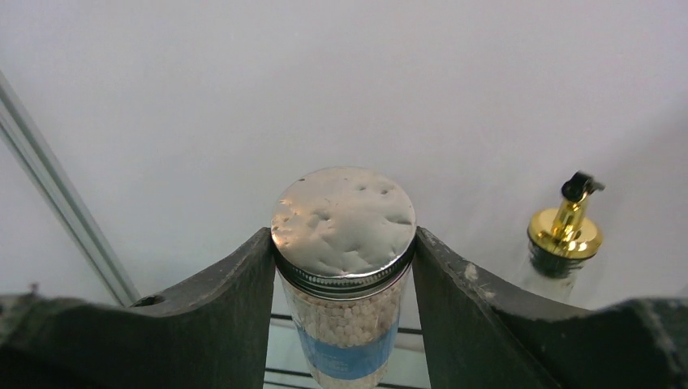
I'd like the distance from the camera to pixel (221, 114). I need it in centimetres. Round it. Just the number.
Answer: 40
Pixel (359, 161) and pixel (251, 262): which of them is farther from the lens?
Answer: pixel (359, 161)
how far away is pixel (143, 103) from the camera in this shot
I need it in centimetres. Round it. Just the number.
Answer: 42
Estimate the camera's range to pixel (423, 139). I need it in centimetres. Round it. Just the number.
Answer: 36
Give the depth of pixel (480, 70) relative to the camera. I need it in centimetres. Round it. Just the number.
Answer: 31
